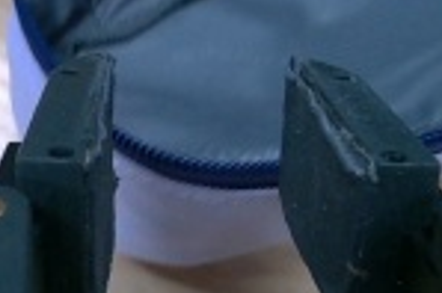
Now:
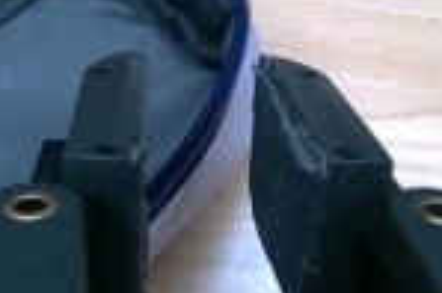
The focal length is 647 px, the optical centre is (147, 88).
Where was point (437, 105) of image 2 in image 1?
out of view
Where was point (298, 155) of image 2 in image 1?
on the gripper
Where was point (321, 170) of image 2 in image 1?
on the gripper
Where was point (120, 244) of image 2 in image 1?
on the gripper
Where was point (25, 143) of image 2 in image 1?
out of view
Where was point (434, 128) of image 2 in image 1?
out of view
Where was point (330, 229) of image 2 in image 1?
on the gripper
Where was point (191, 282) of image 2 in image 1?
out of view
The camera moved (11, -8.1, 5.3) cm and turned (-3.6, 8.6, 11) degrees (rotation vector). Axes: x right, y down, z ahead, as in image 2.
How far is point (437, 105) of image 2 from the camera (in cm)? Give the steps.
In image 1: out of view, so can't triangulate
Estimated depth ≈ 17.6 cm
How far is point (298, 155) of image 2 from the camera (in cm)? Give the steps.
In image 1: it moves with the camera, so can't triangulate
Estimated depth ≈ 8.2 cm
